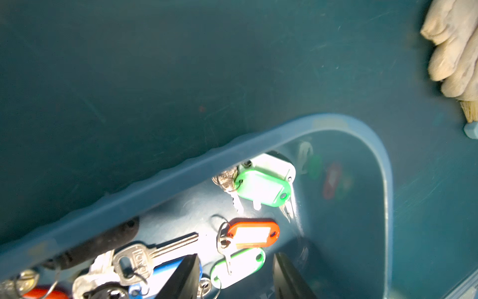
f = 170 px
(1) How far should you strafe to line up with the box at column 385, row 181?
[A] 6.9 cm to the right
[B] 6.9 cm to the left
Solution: [A] 6.9 cm to the right
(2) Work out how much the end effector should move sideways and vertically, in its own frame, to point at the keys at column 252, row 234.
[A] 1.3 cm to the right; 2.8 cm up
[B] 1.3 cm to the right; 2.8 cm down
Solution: [B] 1.3 cm to the right; 2.8 cm down
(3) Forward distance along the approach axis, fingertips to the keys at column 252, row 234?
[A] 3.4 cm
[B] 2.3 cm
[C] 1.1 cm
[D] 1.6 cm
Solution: [A] 3.4 cm
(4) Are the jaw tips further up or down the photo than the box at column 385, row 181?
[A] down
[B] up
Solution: [A] down
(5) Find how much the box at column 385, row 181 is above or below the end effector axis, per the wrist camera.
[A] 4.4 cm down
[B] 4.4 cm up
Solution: [B] 4.4 cm up
